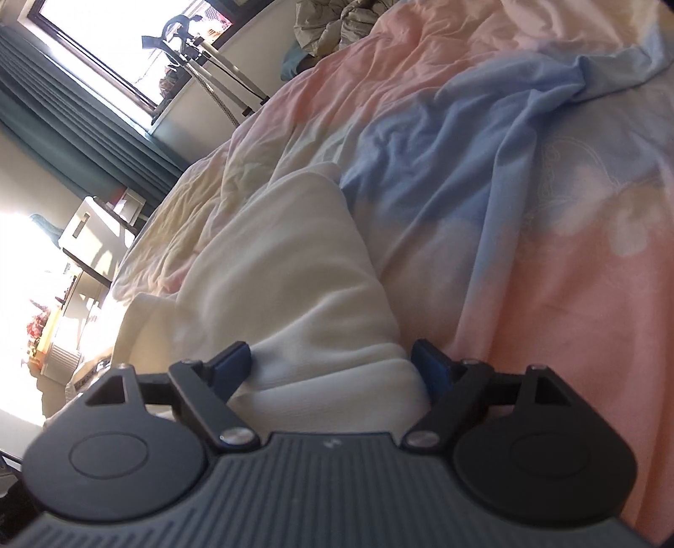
Question: Checking: how far is point [342, 251] from my camera right now?
[A] 7.6 centimeters [B] 15.1 centimeters [C] 29.7 centimeters
Answer: B

Question: Point [82, 305] or point [373, 357], which one's closer?
[A] point [373, 357] [B] point [82, 305]
Answer: A

Question: Which is the more distant of point [110, 60] and point [433, 212]?
[A] point [433, 212] [B] point [110, 60]
Answer: B

